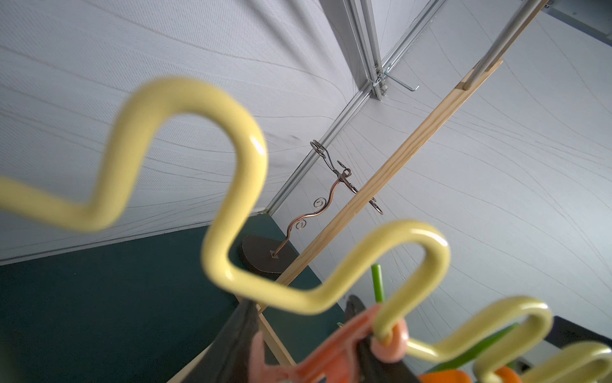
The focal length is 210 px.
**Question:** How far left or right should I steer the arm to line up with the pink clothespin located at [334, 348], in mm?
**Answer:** About 12 mm to the right.

